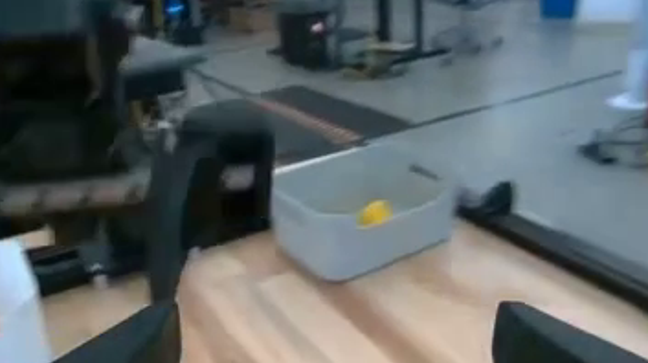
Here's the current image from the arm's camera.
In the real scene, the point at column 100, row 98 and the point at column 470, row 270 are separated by 46.6 centimeters, point to point.
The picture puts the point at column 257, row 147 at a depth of 26.6 centimeters.
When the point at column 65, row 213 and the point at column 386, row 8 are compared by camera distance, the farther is the point at column 386, row 8.
